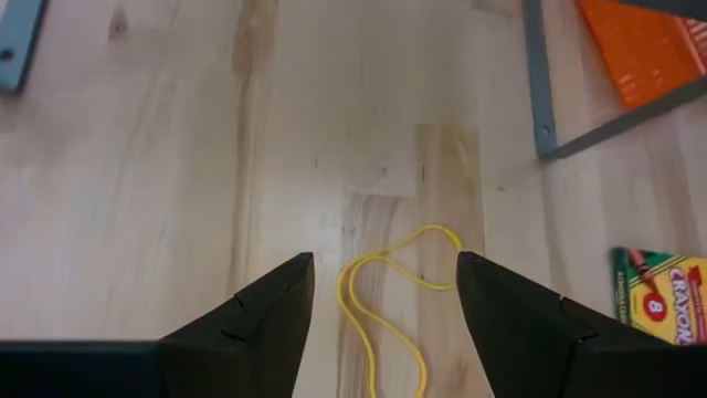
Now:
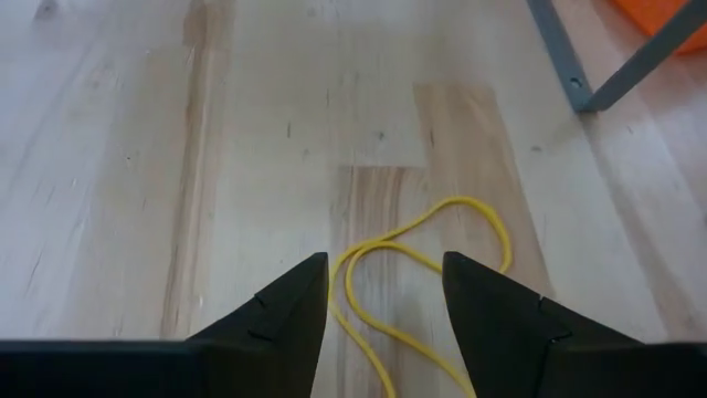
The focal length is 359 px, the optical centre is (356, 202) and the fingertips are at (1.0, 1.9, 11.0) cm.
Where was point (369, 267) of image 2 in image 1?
[366, 274]
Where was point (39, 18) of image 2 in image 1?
[112, 39]
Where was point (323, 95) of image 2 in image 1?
[342, 129]
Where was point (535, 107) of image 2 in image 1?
[508, 151]
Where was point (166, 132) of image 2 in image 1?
[223, 156]
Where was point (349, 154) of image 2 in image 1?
[359, 182]
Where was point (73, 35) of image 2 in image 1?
[142, 58]
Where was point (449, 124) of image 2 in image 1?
[438, 161]
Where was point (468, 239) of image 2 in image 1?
[437, 258]
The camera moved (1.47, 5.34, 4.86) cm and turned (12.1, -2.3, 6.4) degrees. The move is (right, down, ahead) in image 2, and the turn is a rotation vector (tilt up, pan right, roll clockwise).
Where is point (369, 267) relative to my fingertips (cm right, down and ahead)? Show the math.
In image 1: (366, 274)
Lens distortion: small
With the camera's turn undone = (366, 274) rotated by (-12.1, 2.3, -6.4) degrees = (395, 355)
Parallax in y = 355 - 267 = 88 px
Pixels from centre = 355 - 202 = 153 px
Depth = (focal length * move down - pixels from centre * move ahead) / parallax = (359 * 5.34 - 153 * 4.86) / 88 = (1917.06 - 743.58) / 88 = 1173.48 / 88 = 13.3 cm
Right of the camera = (x - centre x) * depth / focal length = (369 - 356) * 13.3 / 359 = 0.5 cm
Down from the camera = (y - centre y) * depth / focal length = (267 - 202) * 13.3 / 359 = 2.4 cm
From the fingertips = (right, down, depth) - fingertips = (0.5, 2.4, 13.3) - (1.0, 1.9, 11.0) = (-0.5, 0.5, 2.3) cm
Between the fingers? no
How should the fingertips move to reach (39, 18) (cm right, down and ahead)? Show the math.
In image 1: (112, 39)
Lens distortion: small
With the camera's turn undone = (112, 39) rotated by (-12.1, 2.3, -6.4) degrees = (135, 151)
Parallax in y = 151 - 18 = 133 px
Pixels from centre = 151 - 202 = -51 px
Depth = (focal length * move down - pixels from centre * move ahead) / parallax = (359 * 5.34 - (-51) * 4.86) / 133 = (1917.06 - (-247.86)) / 133 = 2164.92 / 133 = 16.3 cm
Right of the camera ~ -14.6 cm
Down from the camera ~ -8.4 cm
From the fingertips = (right, down, depth) - fingertips = (-14.6, -8.4, 16.3) - (1.0, 1.9, 11.0) = (-15.6, -10.3, 5.3) cm
Between the fingers? no
